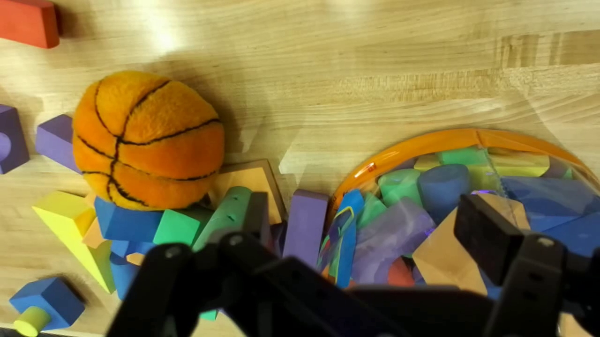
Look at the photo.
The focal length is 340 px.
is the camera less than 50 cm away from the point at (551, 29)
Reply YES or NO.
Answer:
YES
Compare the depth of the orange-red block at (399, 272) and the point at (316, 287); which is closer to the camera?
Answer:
the point at (316, 287)
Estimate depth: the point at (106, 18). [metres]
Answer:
~0.341 m
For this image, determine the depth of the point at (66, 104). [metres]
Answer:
~0.401 m
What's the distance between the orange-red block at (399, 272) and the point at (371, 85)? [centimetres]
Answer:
~17.1 cm
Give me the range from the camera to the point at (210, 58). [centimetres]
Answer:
~34.1 cm
